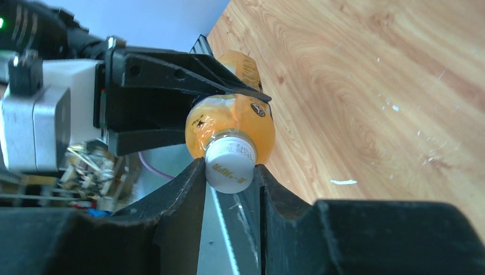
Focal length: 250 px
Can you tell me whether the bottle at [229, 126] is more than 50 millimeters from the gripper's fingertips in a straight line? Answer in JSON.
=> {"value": false}
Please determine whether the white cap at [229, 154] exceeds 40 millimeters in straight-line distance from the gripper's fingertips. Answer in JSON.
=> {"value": false}
